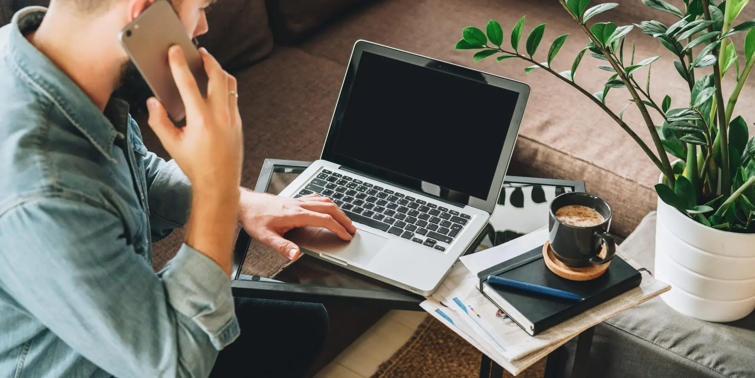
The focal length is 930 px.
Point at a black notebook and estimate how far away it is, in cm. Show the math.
Position in the image: (551, 306)
Opposite edges: (484, 294), (639, 285)
Apparent size = sqrt((639 - 484)**2 + (294 - 285)**2) = 155 px
Actual size ~ 21.1 cm
Depth = focal length * actual size / apparent size = 930 * 21.1 / 155 = 126.6 cm
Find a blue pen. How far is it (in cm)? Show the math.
Position in the image: (533, 288)
Opposite edges: (488, 278), (582, 299)
Apparent size = sqrt((582 - 488)**2 + (299 - 278)**2) = 96 px
Actual size ~ 13.2 cm
Depth = focal length * actual size / apparent size = 930 * 13.2 / 96 = 127.9 cm
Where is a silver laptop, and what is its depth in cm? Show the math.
Position in the image: (410, 163)
Opposite edges: (361, 272), (449, 47)
Apparent size = sqrt((449 - 361)**2 + (272 - 47)**2) = 242 px
Actual size ~ 38.5 cm
Depth = focal length * actual size / apparent size = 930 * 38.5 / 242 = 148.0 cm
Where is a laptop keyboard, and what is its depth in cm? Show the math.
Position in the image: (389, 210)
Opposite edges: (309, 183), (458, 233)
Apparent size = sqrt((458 - 309)**2 + (233 - 183)**2) = 157 px
Actual size ~ 24.8 cm
Depth = focal length * actual size / apparent size = 930 * 24.8 / 157 = 146.9 cm
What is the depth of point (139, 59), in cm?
115.4
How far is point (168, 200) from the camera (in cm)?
146.1
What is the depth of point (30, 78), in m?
1.122
